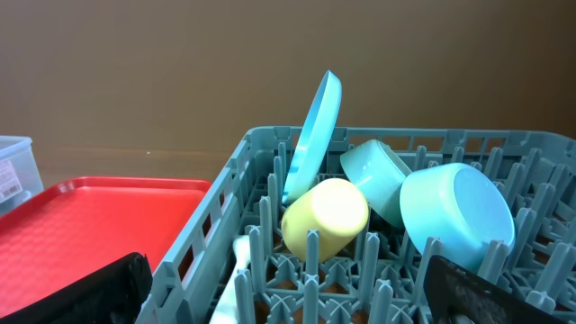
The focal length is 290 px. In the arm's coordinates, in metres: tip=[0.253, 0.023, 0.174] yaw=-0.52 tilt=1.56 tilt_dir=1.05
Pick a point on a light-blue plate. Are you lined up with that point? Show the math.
Light-blue plate: pixel (315, 136)
Spot straight below the gripper: below the picture
Gap right in the picture ≈ 0.033 m
Gap up in the picture ≈ 0.241 m
Picture right, in the arm's axes = (cos(yaw), sin(yaw)) = (cos(-0.52), sin(-0.52)) = (0.868, -0.497)
Picture up, in the arm's axes = (-sin(yaw), cos(yaw)) = (0.497, 0.868)
Move = gap right × picture right + gap up × picture up = 0.033 × (0.868, -0.497) + 0.241 × (0.497, 0.868) = (0.148, 0.193) m
New position = tip + move = (0.253, 0.023) + (0.148, 0.193) = (0.401, 0.216) m
Length of the move = √(0.148² + 0.193²) = 0.243 m
Lined up (within 0.02 m)? 0.243 ≥ 0.02, so no
